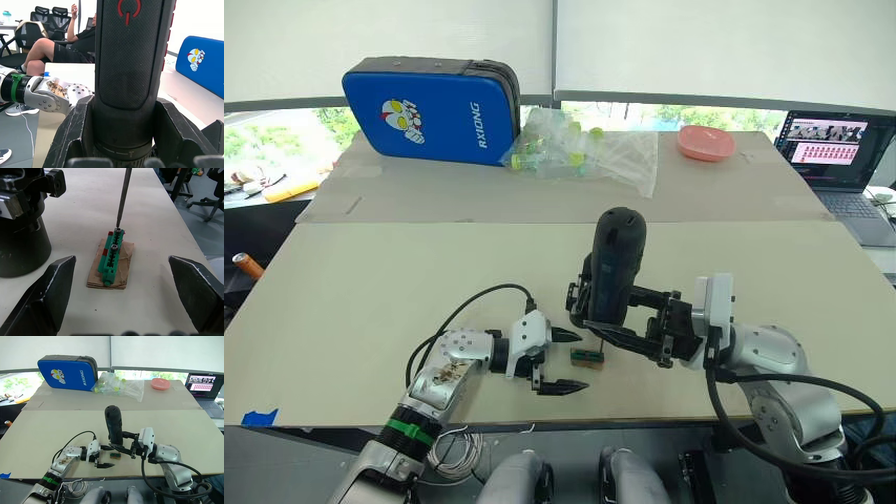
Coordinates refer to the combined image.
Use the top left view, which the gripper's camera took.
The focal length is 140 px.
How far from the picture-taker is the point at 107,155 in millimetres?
78

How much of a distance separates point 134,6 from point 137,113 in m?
0.047

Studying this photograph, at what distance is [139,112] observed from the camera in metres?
0.069

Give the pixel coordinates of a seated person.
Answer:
(60, 47)

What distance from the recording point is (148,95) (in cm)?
6.7

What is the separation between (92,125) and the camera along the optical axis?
0.080 meters

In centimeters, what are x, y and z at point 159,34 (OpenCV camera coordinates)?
(2.0, -2.1, 5.9)

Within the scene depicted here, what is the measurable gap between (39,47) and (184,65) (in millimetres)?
1177

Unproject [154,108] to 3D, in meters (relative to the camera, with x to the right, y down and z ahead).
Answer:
(0.023, 0.013, 0.077)

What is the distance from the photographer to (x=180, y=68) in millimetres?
705

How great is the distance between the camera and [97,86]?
0.070 metres

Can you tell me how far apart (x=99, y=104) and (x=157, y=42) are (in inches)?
1.58

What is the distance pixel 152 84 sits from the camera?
0.066 meters

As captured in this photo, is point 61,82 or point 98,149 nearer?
point 98,149

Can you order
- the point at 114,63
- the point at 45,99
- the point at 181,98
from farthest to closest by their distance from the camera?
the point at 181,98 → the point at 45,99 → the point at 114,63

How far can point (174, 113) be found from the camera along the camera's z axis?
0.067 metres

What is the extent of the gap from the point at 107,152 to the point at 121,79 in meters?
0.043

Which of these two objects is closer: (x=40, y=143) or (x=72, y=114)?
(x=72, y=114)
